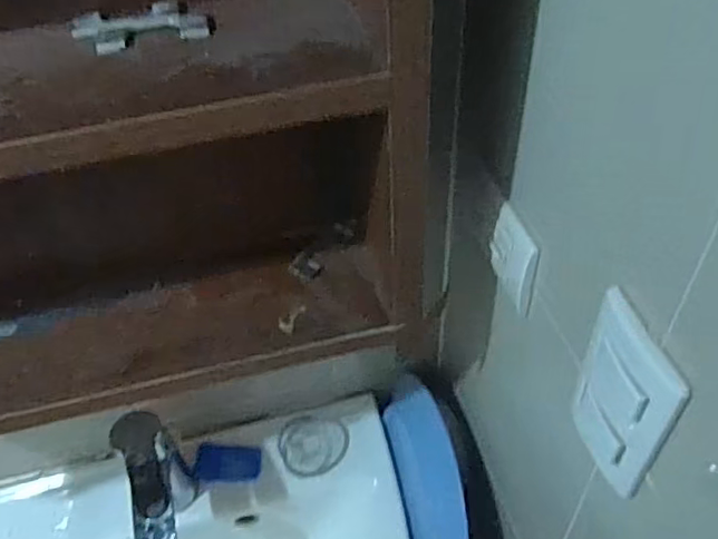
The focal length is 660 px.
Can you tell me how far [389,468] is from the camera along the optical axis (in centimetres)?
72.9

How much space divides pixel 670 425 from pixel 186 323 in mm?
341

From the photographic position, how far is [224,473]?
742mm

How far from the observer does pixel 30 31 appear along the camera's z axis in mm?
394

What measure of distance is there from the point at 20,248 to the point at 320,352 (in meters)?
0.27

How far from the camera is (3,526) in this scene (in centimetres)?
70.9

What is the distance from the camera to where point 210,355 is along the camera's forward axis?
483mm

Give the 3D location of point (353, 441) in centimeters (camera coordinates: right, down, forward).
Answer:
(-0.6, 19.9, 75.7)

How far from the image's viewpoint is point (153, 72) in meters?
0.35

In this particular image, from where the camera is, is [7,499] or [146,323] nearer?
[146,323]

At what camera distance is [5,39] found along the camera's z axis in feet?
1.28

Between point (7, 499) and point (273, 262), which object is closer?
point (273, 262)

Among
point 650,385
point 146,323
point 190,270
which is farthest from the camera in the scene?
point 190,270

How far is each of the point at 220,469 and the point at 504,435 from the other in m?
0.32

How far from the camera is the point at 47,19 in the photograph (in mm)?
401

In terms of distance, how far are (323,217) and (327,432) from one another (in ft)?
1.03

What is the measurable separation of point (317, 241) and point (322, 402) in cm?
29.2

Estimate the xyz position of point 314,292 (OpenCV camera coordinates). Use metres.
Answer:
(-0.034, 0.018, 0.514)

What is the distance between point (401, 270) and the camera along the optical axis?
51.7cm

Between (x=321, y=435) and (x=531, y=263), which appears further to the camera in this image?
(x=321, y=435)

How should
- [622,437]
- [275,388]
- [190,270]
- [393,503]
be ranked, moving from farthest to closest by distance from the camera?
[275,388]
[393,503]
[190,270]
[622,437]

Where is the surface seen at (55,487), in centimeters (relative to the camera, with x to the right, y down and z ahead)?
(-35.0, 25.1, 75.5)

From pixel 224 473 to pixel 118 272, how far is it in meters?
0.30
